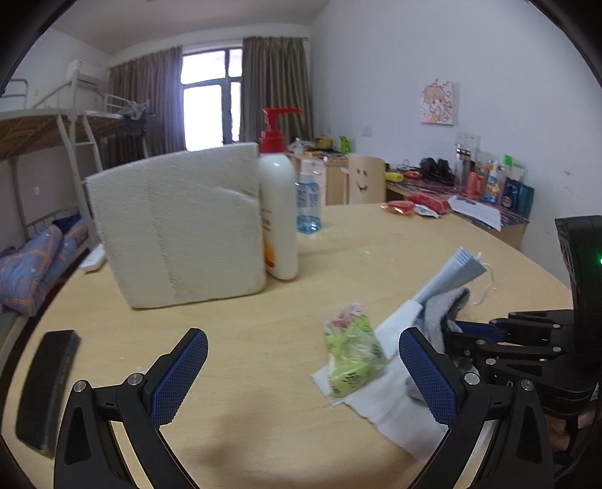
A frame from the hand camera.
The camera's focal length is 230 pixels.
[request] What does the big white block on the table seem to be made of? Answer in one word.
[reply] Styrofoam
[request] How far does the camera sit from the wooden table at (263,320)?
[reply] Approx. 221 millimetres
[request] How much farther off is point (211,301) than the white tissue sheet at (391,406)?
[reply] Approx. 109 millimetres
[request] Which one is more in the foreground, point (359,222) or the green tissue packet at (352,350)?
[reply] The green tissue packet at (352,350)
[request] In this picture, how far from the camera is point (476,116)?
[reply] Approx. 785 millimetres
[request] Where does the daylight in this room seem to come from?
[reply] Bright daylight comes in through the window at the back, which looks washed out.
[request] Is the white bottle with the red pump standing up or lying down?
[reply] Standing upright
